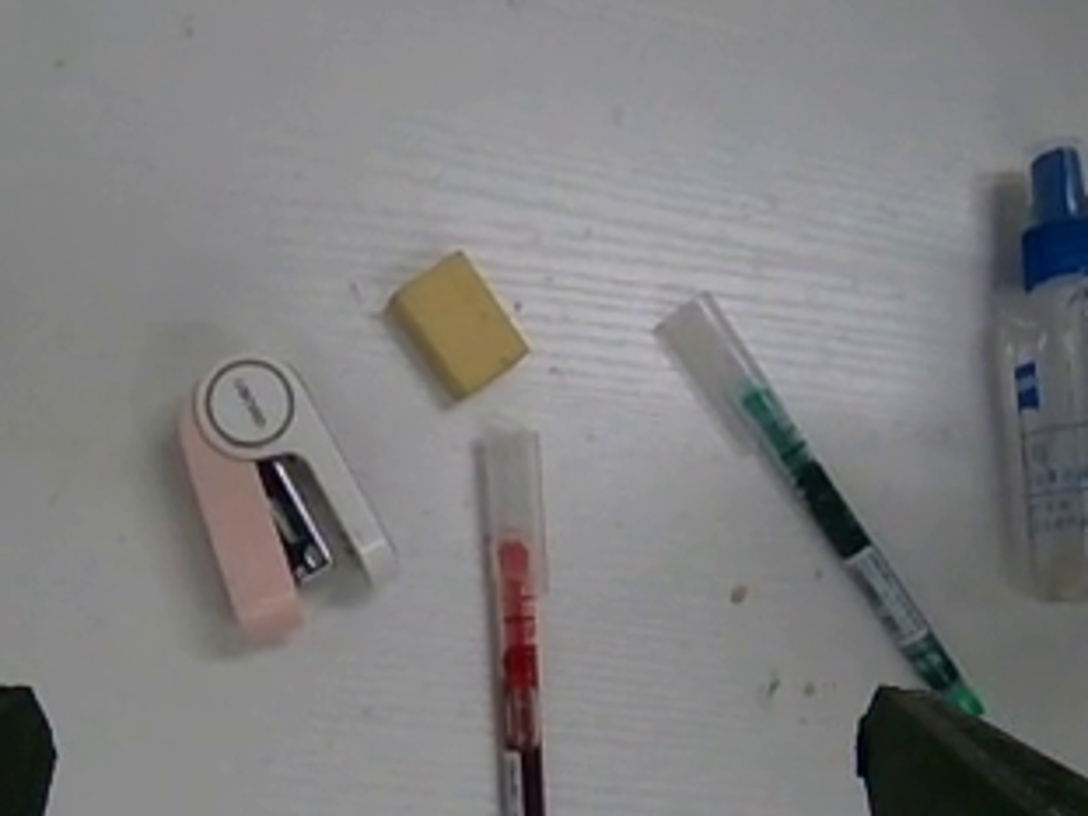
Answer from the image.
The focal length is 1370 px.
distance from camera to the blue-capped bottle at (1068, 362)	14.9 inches
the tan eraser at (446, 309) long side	1.3 inches
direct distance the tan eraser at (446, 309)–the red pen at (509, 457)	1.6 inches
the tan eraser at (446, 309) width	0.9 inches
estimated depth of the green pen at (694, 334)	14.7 inches
